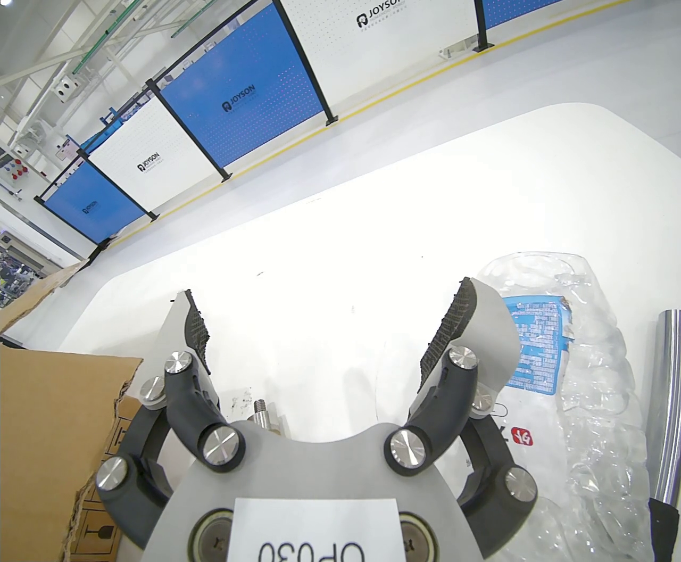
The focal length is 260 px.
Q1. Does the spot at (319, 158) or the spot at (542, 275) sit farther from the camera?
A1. the spot at (319, 158)

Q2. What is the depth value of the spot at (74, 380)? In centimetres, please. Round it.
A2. 17 centimetres

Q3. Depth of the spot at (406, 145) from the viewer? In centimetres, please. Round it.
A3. 162 centimetres

